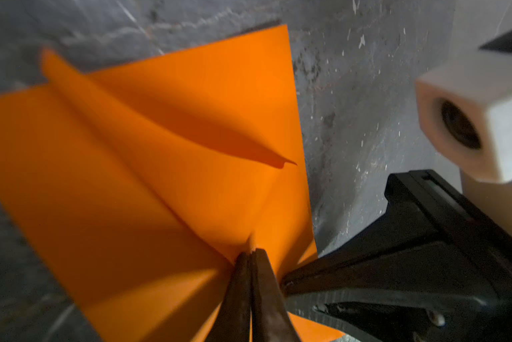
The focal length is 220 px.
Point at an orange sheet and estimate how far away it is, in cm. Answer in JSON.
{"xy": [140, 163], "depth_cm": 6.1}
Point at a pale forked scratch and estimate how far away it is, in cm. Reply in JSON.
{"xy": [511, 2], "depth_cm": 45.2}
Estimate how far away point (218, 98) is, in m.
0.076
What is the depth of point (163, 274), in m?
0.070
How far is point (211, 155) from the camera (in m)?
0.077
